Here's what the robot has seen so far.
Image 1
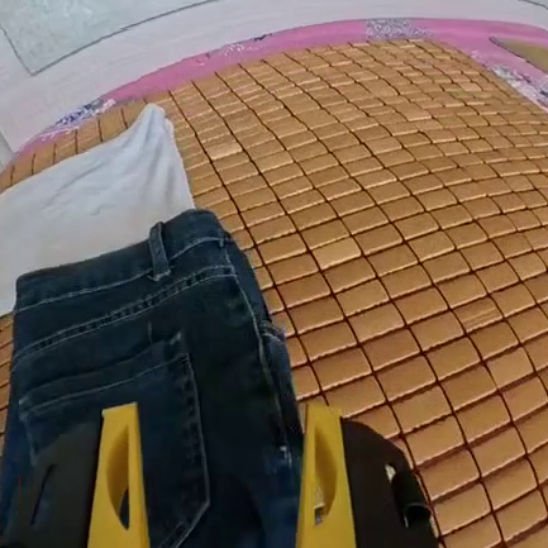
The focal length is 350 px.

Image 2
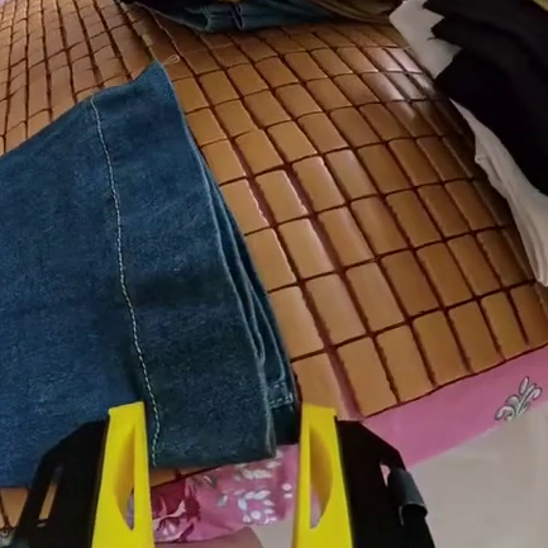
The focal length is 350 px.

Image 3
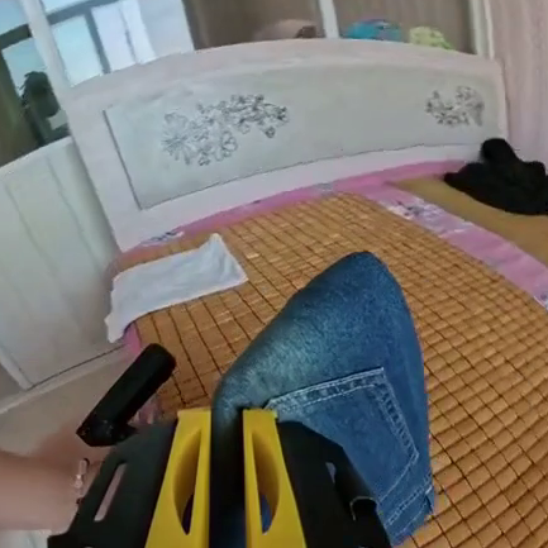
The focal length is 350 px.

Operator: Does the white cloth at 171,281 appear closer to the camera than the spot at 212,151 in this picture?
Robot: Yes.
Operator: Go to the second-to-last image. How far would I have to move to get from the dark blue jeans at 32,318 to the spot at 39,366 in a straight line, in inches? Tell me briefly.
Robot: 1.2 inches
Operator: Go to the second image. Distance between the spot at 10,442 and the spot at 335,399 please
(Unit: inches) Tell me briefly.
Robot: That's roughly 7.1 inches.
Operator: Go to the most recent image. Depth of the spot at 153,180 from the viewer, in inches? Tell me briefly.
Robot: 43.1 inches or so.
